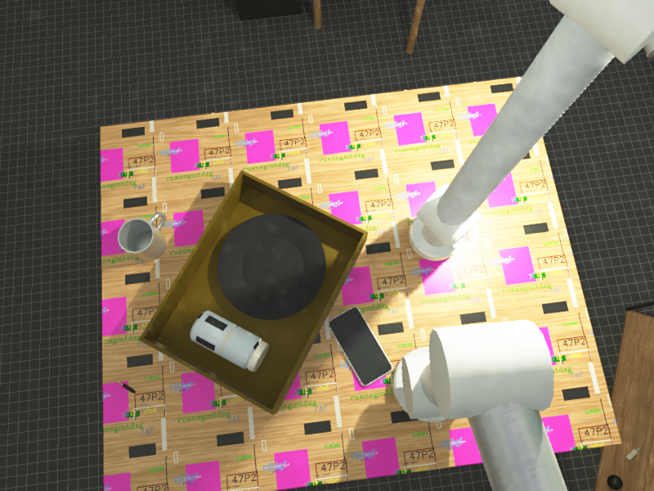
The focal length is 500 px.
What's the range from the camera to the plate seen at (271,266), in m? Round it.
approximately 1.08 m
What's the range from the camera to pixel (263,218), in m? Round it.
approximately 1.09 m
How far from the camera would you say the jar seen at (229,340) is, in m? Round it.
approximately 0.98 m
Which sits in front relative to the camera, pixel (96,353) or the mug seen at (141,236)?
the mug seen at (141,236)
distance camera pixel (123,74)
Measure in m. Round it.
approximately 1.97 m
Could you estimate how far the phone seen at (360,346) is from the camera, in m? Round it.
approximately 1.03 m
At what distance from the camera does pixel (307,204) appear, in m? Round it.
approximately 1.04 m
